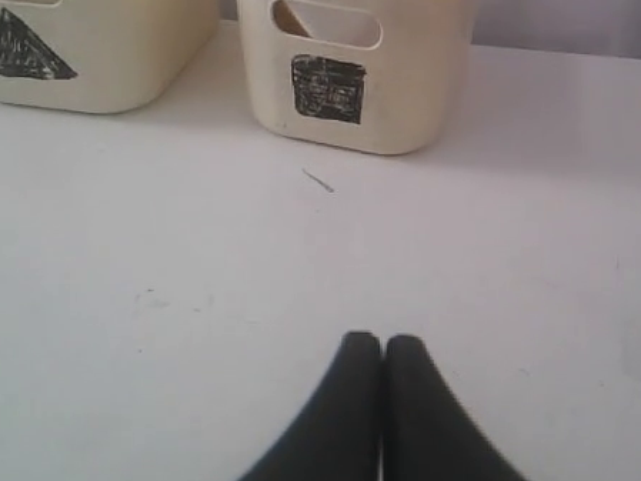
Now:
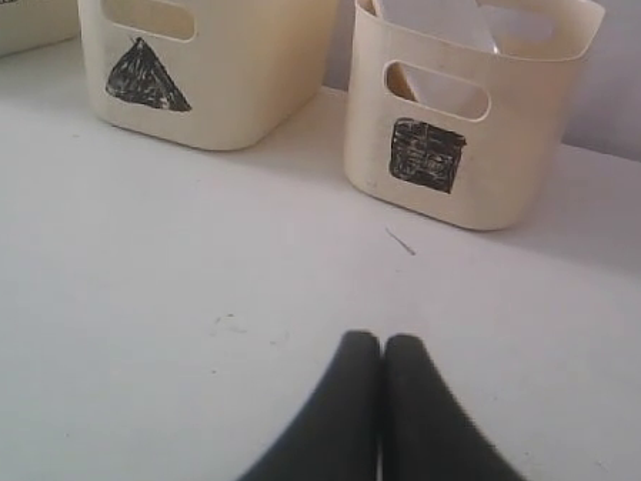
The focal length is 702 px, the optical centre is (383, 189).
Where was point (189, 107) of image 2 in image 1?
[74, 74]
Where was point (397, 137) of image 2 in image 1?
[297, 75]
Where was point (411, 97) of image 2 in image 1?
[303, 33]
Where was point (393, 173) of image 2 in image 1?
[300, 111]
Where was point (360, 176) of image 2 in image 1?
[268, 117]
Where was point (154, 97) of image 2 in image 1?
[36, 68]
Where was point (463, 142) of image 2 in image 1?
[363, 71]
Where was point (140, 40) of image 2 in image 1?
[5, 11]
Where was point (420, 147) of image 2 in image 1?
[321, 82]
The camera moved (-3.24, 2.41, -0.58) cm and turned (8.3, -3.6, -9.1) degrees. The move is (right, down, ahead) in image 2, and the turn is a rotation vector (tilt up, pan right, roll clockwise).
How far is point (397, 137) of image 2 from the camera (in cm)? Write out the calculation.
Same point in image 1: (297, 75)
Lens distortion: small
Without the rotation = (297, 75) rotated by (-8.3, 3.6, 9.1) degrees = (353, 169)
Disparity in x = 353 - 397 = -44 px
Pixels from centre = 353 - 383 = -30 px
Depth = (focal length * move right - pixels from centre * move ahead) / disparity = (702 * (-3.24) - (-30) * (-0.58)) / (-44) = (-2274.48 - 17.4) / (-44) = -2291.88 / (-44) = 52.1 cm
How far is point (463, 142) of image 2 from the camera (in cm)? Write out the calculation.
Same point in image 1: (363, 71)
Lens distortion: small
Without the rotation = (363, 71) rotated by (-8.3, 3.6, 9.1) degrees = (418, 175)
Disparity in x = 418 - 463 = -45 px
Pixels from centre = 418 - 383 = 35 px
Depth = (focal length * move right - pixels from centre * move ahead) / disparity = (702 * (-3.24) - 35 * (-0.58)) / (-45) = (-2274.48 - (-20.3)) / (-45) = -2254.18 / (-45) = 50.1 cm
